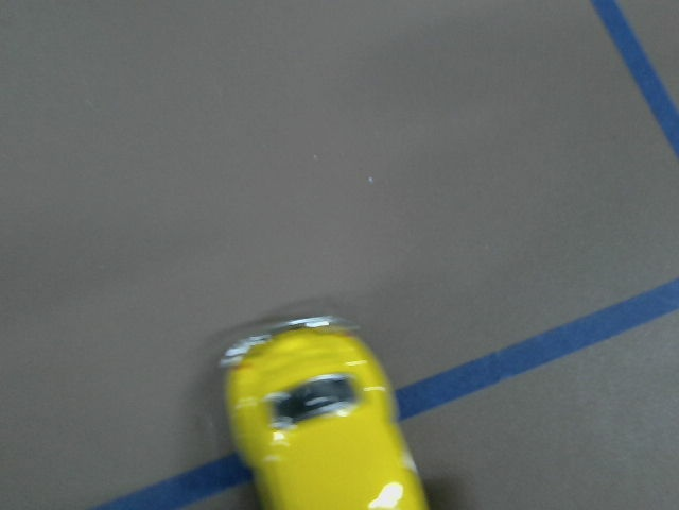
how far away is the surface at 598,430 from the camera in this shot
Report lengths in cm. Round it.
18 cm
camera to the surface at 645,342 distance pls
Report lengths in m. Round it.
0.19 m
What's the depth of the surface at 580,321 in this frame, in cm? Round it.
19 cm
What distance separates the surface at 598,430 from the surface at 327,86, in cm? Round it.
17 cm
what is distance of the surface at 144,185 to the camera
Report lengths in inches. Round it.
8 in
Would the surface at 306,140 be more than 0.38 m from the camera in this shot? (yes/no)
No
